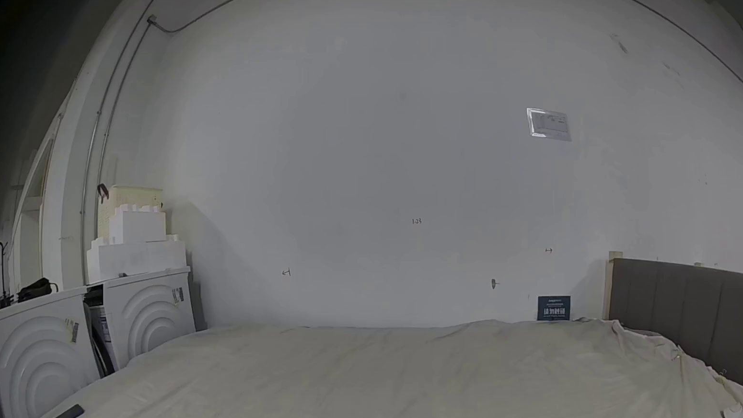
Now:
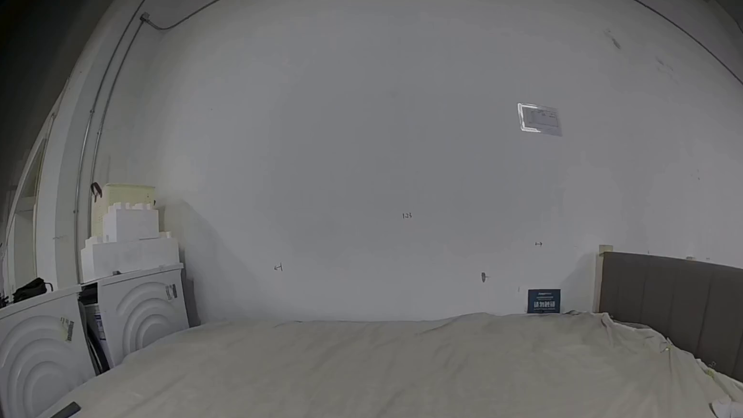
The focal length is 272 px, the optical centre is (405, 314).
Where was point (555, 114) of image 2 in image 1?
[565, 119]
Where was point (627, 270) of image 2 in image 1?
[637, 277]
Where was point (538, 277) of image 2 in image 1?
[548, 284]
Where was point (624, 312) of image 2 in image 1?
[635, 319]
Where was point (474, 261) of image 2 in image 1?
[484, 267]
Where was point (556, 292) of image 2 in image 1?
[566, 298]
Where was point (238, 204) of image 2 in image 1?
[246, 208]
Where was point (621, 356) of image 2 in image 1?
[633, 364]
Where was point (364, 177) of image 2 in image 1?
[373, 182]
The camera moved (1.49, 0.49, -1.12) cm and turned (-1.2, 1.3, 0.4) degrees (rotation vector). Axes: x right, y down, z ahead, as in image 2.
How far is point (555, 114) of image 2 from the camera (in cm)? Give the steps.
Same point in image 1: (565, 119)
Lens distortion: too large to triangulate
Estimated depth ≈ 97.1 cm
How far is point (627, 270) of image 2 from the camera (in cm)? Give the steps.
Same point in image 1: (637, 277)
Lens distortion: too large to triangulate
Estimated depth ≈ 84.7 cm
